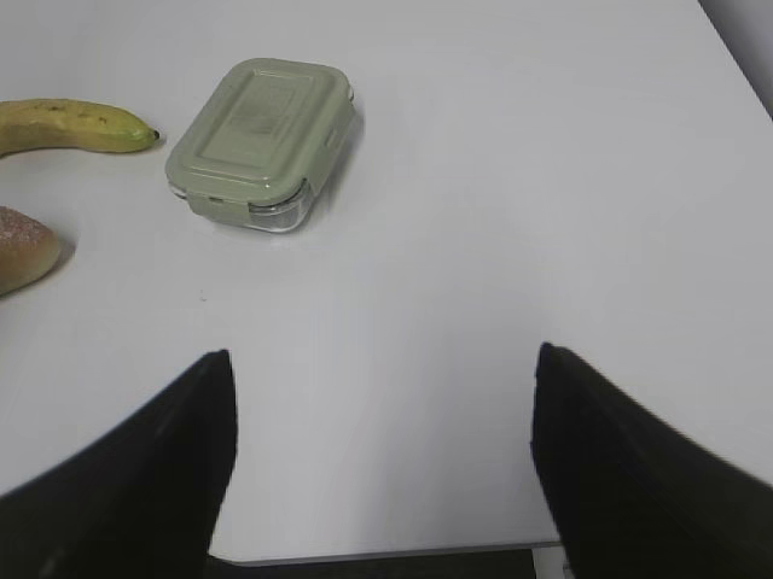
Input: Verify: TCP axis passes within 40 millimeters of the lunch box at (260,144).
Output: No.
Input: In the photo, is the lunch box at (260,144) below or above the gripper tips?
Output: Above.
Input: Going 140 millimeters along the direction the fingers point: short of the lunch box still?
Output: Yes.
